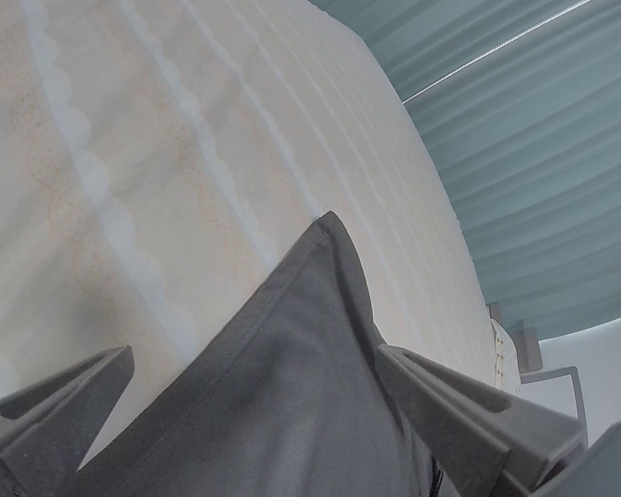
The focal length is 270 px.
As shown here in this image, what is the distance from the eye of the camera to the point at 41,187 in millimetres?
74

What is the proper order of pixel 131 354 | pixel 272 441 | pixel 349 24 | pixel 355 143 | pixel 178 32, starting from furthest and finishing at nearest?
pixel 349 24, pixel 355 143, pixel 178 32, pixel 272 441, pixel 131 354

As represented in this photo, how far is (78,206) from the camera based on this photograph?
87 mm

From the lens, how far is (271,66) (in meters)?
0.253

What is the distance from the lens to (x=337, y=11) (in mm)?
1160

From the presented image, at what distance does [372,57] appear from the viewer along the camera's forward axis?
0.941 metres

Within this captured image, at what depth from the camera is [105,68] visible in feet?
0.343

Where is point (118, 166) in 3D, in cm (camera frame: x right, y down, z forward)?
(-9.4, -4.0, 10.5)

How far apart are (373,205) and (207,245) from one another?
0.824 ft

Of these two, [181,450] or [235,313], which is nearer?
[181,450]

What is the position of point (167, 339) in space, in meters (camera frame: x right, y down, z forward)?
(-0.064, 0.044, 0.108)

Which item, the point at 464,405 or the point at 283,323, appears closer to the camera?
the point at 464,405

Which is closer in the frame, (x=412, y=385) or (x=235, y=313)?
(x=412, y=385)

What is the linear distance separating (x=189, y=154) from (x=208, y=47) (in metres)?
0.125

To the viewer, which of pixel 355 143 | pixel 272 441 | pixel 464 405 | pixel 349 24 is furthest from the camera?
pixel 349 24

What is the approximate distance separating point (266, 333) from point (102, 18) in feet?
0.778

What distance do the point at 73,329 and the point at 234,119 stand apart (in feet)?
0.562

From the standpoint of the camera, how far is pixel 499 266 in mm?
1454

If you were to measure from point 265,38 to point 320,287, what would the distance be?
29.9 cm

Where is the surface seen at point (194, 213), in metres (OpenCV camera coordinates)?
(-0.064, -0.019, 0.136)

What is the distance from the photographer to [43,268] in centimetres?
7.2

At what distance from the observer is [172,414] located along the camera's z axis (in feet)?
0.318

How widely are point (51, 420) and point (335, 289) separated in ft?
0.625
